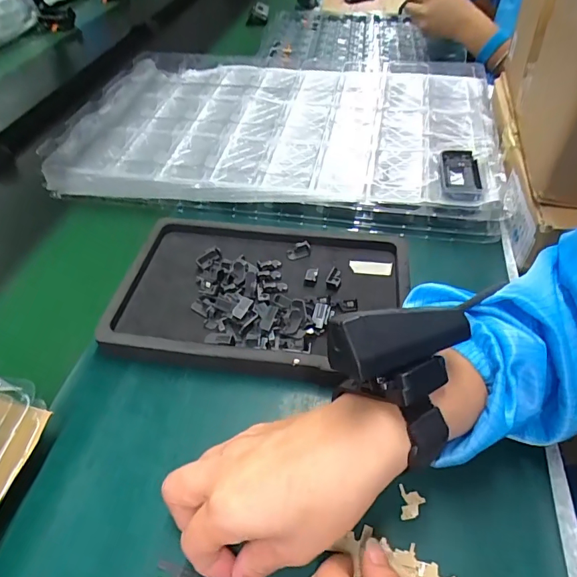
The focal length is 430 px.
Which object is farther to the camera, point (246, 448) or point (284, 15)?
point (284, 15)

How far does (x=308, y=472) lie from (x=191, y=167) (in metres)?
0.35

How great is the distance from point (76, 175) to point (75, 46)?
796mm

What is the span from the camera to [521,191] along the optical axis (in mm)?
425

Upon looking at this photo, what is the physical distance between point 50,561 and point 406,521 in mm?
215

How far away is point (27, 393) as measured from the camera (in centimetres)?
27.3

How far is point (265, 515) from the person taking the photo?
0.663ft

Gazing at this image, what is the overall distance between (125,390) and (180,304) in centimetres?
8.3

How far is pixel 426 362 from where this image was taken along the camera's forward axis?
212mm

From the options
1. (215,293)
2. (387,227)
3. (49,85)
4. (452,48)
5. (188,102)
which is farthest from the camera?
(49,85)

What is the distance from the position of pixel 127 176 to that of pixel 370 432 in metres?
0.39

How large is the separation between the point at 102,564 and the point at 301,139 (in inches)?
17.32

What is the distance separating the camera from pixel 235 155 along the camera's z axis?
0.49 m

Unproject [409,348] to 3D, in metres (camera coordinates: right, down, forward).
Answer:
(0.059, 0.029, 0.210)

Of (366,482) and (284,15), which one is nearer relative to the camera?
(366,482)

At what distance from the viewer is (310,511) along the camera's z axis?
200mm

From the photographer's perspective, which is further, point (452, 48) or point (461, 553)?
point (452, 48)

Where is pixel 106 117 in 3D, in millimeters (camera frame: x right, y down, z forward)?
(-227, -213, 535)

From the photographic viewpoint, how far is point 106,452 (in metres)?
0.29

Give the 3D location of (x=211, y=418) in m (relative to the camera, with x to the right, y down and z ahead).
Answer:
(-0.058, 0.097, 0.320)

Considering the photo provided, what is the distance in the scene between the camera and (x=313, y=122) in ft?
1.74

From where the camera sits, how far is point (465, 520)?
26.4 cm

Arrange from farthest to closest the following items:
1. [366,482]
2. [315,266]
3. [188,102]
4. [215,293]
[188,102] > [315,266] > [215,293] > [366,482]
